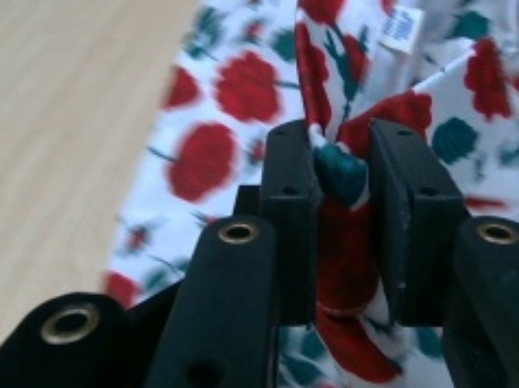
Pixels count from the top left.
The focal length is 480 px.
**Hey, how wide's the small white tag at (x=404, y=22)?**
1.3 centimetres

